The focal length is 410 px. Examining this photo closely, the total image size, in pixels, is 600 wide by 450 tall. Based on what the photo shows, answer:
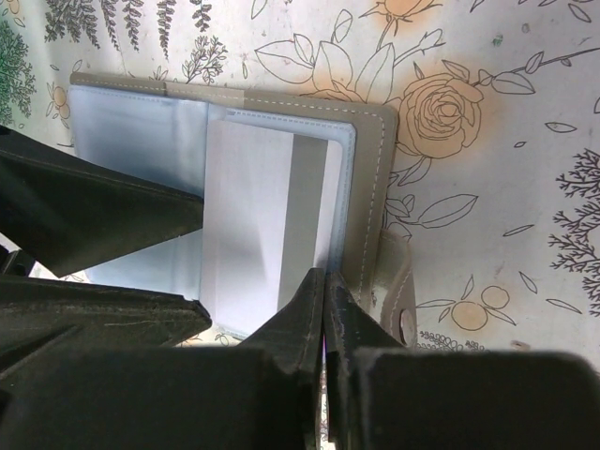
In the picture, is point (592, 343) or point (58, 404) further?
point (592, 343)

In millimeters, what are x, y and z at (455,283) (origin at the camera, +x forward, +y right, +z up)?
(133, 52, -20)

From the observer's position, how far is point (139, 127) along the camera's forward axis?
175mm

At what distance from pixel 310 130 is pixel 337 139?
0.034 ft

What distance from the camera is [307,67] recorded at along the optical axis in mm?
144

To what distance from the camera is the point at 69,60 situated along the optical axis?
20.6cm

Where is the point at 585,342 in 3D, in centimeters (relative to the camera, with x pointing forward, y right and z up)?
(11.7, 8.7, -3.6)

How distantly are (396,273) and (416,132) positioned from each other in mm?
48

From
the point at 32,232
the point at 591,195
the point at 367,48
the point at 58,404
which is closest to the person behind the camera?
the point at 58,404

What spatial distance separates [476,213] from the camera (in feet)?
0.412

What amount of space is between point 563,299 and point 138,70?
0.190m

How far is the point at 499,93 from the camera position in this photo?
0.116m

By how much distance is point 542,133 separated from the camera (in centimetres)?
11.2

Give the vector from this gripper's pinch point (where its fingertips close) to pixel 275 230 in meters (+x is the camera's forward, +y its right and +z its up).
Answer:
(0.005, -0.019, 0.018)

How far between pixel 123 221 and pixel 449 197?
4.89 inches

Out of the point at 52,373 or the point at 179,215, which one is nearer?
the point at 52,373

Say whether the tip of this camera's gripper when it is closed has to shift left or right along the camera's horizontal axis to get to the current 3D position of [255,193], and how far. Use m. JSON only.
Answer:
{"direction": "left", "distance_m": 0.026}

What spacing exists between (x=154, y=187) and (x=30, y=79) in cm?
12.6

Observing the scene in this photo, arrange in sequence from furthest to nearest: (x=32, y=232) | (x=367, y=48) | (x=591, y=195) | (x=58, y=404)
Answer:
(x=32, y=232), (x=367, y=48), (x=591, y=195), (x=58, y=404)

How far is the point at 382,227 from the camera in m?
0.142

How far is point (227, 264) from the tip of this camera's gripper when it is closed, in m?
0.043

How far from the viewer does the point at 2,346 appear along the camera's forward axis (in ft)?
0.374

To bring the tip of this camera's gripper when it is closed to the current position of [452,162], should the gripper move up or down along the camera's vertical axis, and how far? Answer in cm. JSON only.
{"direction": "up", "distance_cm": 4.0}

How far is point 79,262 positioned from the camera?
177mm

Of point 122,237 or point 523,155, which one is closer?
point 523,155

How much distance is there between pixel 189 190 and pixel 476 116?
113 millimetres

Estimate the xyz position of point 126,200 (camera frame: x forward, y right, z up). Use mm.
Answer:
(159, -66, 9)
